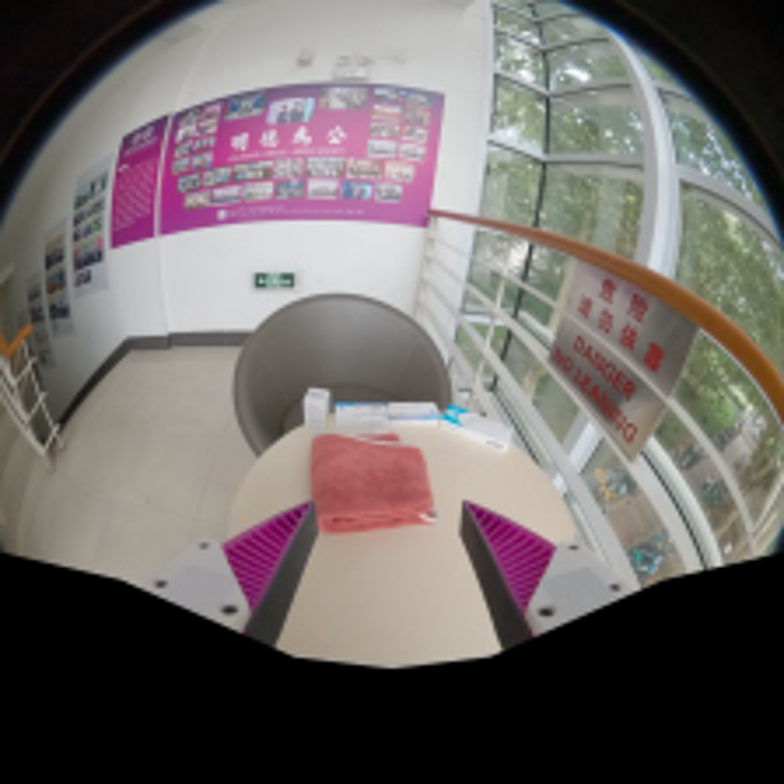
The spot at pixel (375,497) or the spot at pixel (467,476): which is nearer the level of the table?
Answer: The spot at pixel (467,476).
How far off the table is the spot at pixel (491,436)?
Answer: 0.018 m.
